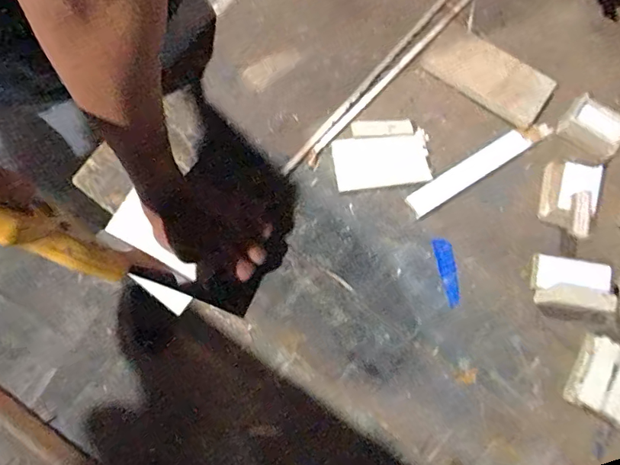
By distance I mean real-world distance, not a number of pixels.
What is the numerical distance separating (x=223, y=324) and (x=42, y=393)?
1.614ft

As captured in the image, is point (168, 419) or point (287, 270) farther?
point (168, 419)

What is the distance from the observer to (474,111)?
57.5 cm

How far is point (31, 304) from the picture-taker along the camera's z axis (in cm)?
123.7

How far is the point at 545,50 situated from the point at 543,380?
41.3 centimetres

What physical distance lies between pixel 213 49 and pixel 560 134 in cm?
44.0

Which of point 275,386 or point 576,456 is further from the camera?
point 275,386

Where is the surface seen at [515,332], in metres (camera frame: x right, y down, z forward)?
(0.228, 0.112, 0.516)

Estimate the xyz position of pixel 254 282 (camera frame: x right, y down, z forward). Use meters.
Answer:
(-0.063, 0.056, 0.513)

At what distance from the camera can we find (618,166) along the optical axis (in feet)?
1.810

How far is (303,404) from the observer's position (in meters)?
1.240

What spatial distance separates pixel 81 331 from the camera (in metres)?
1.242

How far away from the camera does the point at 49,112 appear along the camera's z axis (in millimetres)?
508

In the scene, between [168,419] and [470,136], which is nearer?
[470,136]

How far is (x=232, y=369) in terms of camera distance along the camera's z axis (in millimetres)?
1261

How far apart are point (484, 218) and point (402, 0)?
31.0 cm

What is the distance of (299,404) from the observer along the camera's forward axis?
1.243 m

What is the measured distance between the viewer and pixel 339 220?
1.766ft

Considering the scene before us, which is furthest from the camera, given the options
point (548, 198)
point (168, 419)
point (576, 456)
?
point (168, 419)

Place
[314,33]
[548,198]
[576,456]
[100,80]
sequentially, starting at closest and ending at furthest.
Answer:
[100,80] < [576,456] < [548,198] < [314,33]

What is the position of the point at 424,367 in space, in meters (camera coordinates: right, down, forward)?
(0.125, 0.147, 0.505)

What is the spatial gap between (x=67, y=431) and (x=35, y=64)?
3.483ft

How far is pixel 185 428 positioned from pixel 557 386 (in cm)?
99.3
